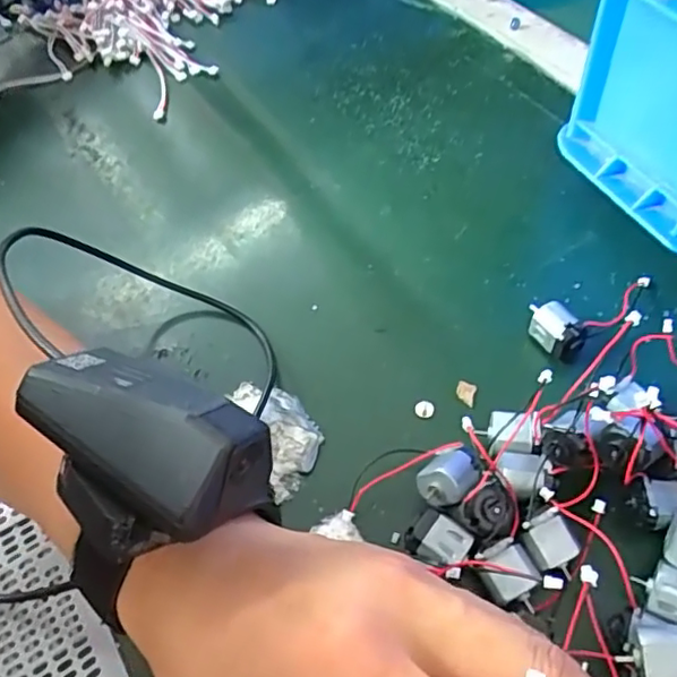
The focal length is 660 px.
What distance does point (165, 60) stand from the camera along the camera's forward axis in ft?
1.52

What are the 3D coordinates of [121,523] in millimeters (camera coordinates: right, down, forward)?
(-55, 47, 165)

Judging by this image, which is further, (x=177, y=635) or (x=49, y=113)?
(x=49, y=113)

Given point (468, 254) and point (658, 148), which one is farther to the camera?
point (468, 254)

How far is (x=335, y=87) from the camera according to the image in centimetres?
44.3

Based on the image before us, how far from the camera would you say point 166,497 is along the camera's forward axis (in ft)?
0.52

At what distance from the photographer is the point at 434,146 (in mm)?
396

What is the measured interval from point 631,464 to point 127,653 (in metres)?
0.20

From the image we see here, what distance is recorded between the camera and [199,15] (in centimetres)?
50.1

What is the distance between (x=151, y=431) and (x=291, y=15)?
458 mm

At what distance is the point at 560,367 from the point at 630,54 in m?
0.14

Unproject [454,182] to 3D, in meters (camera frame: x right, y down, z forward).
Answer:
(0.068, -0.091, 0.384)

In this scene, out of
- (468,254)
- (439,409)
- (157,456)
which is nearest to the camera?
(157,456)

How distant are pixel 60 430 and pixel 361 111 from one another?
31.8 centimetres

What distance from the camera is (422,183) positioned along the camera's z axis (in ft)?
1.26

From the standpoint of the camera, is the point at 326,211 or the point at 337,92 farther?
the point at 337,92

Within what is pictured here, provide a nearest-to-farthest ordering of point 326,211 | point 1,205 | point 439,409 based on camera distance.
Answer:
1. point 439,409
2. point 326,211
3. point 1,205

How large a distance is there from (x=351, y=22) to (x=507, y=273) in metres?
0.26

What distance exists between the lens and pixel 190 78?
461 mm

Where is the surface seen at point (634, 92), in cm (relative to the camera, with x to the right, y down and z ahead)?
(13.6, -11.3, 30.2)

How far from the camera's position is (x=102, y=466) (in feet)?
0.55

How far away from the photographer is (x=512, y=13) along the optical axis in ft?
1.50

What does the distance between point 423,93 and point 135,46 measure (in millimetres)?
211
